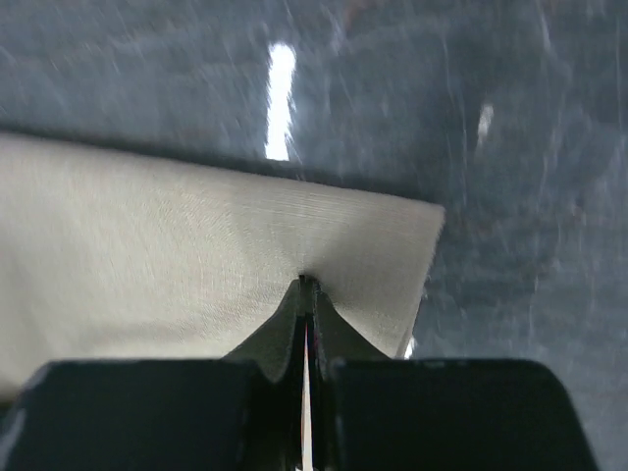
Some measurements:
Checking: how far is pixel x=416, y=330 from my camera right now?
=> roughly 6.0 inches
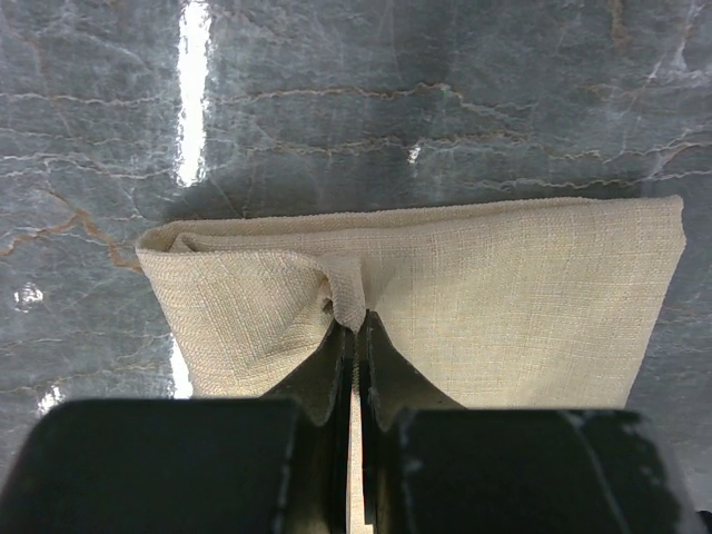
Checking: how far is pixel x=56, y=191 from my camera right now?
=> roughly 5.4 inches
